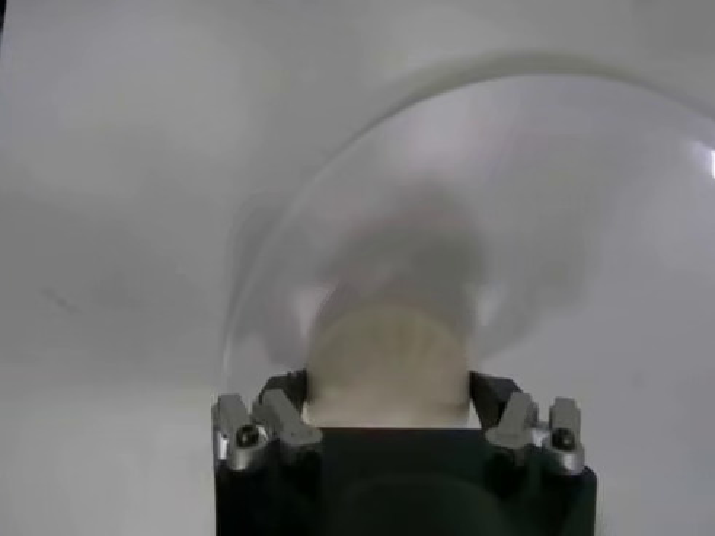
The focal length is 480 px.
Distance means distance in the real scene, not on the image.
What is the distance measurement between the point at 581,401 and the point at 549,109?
0.147 metres

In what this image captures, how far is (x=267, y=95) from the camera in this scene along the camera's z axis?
250 mm

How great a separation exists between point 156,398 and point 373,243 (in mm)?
135

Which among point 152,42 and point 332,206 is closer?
point 332,206

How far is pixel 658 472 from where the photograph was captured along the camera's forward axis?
245 mm

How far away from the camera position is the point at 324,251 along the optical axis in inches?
9.08

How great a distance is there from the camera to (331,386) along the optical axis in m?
0.227

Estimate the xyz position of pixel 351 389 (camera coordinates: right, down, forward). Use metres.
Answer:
(-0.003, 0.057, 0.227)

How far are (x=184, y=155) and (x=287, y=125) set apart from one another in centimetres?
5.5

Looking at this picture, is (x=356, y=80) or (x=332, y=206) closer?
(x=332, y=206)

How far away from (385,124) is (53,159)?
0.170m

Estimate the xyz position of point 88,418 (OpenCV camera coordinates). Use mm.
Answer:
(-137, 76, 245)

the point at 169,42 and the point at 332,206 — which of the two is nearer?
the point at 332,206

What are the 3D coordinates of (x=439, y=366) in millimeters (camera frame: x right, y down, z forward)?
(39, 47, 230)

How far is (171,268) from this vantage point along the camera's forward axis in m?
0.248

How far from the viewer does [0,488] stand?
0.243 metres

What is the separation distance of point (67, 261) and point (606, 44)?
0.992ft

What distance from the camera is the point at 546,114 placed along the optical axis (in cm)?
23.0

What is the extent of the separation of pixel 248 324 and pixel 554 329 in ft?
0.503

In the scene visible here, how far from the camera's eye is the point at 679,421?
0.245 m

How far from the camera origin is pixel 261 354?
0.753ft
